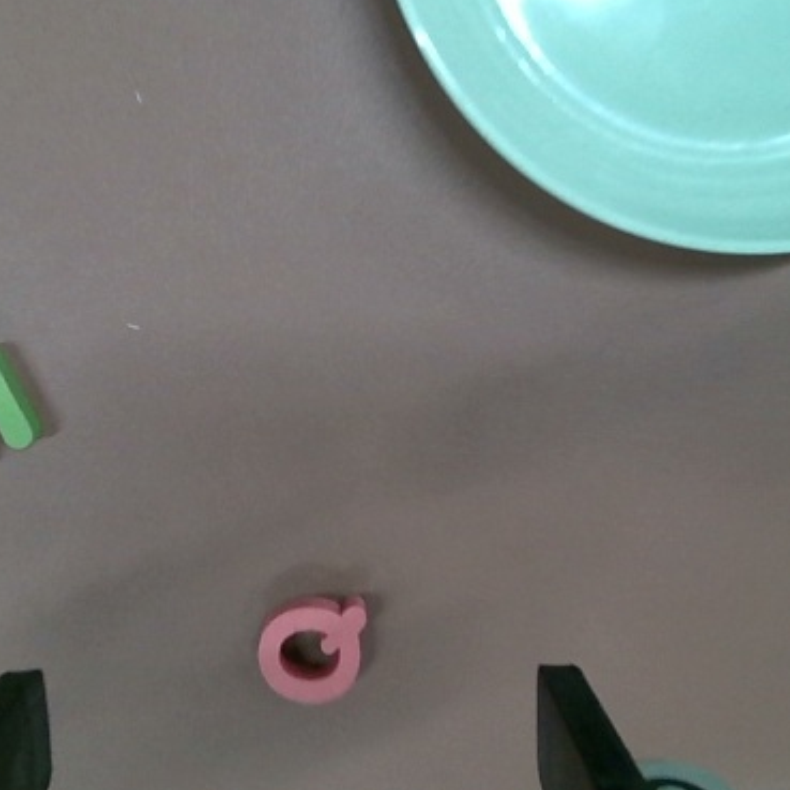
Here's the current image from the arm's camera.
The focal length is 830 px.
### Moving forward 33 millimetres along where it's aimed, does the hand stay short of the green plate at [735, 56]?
Yep

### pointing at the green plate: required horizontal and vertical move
116 millimetres to the right and 139 millimetres up should do it.

